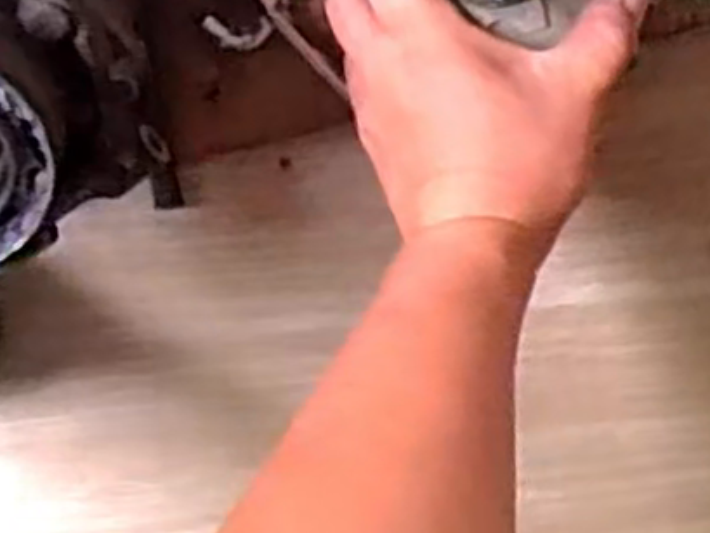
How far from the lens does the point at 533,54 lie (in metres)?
0.44

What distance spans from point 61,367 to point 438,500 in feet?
1.04

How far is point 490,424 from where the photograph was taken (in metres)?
0.37

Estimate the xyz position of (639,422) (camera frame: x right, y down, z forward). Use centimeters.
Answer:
(13.6, 7.4, 60.2)

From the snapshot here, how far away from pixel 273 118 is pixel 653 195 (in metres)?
0.18

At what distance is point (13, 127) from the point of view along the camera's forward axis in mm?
399

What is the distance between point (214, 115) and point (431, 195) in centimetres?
17.1

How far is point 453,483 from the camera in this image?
0.34 metres

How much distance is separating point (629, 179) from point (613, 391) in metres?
0.10

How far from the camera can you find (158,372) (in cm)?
61.0

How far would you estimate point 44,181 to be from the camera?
1.349ft

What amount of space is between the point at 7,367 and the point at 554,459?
266 mm

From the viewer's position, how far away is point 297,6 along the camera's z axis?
1.811 feet

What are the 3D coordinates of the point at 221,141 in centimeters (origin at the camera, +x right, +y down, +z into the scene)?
(-6.4, -6.0, 58.5)

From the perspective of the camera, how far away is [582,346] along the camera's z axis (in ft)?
1.95

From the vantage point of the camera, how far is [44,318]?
603 millimetres

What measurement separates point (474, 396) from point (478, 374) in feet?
0.03

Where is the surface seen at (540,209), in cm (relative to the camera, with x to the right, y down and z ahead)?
(6.5, -2.0, 43.5)
